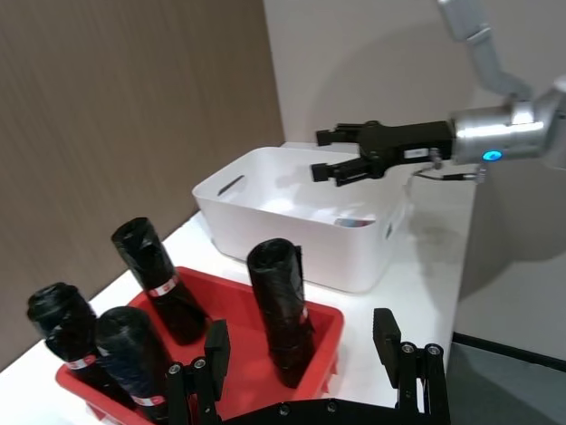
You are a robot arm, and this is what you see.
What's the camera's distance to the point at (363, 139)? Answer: It's 15.5 inches away.
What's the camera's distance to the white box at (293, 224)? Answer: It's 17.7 inches away.
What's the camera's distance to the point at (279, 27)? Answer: It's 32.9 inches away.
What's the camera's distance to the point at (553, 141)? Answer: It's 13.3 inches away.
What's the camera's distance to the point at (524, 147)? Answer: It's 13.5 inches away.
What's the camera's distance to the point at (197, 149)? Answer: It's 27.8 inches away.
